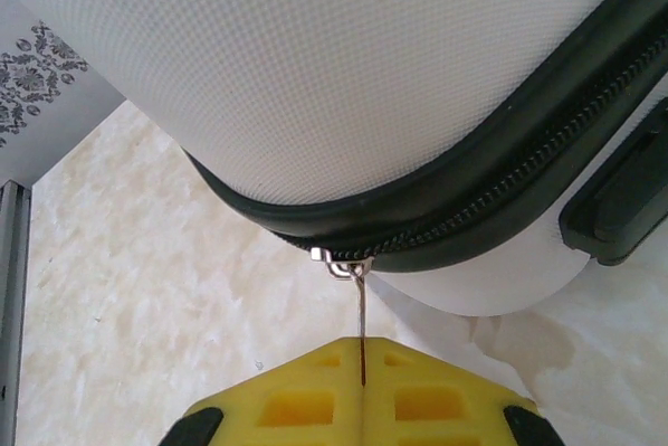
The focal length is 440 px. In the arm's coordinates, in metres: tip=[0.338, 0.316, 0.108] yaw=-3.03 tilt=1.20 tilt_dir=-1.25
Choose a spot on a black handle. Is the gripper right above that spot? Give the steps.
Black handle: at (648, 179)
Where the gripper would land: (484, 440)
Gap right in the image: about 0.067 m
Gap up in the image: about 0.031 m
Image right, in the arm's axes = (cos(yaw), sin(yaw)) = (cos(-3.03), sin(-3.03)) = (-0.994, -0.111)
Image up, in the arm's axes = (-sin(yaw), cos(yaw)) = (0.111, -0.994)
Move = gap right * image right + gap up * image up = 0.067 * (-0.994, -0.111) + 0.031 * (0.111, -0.994) = (-0.063, -0.038) m
New position = tip + move = (0.338, 0.316) + (-0.063, -0.038) = (0.275, 0.278) m
Length of the move = sqrt((-0.063)^2 + (-0.038)^2) = 0.074 m
Lined up (within 0.02 m)? 0.074 >= 0.02, so no
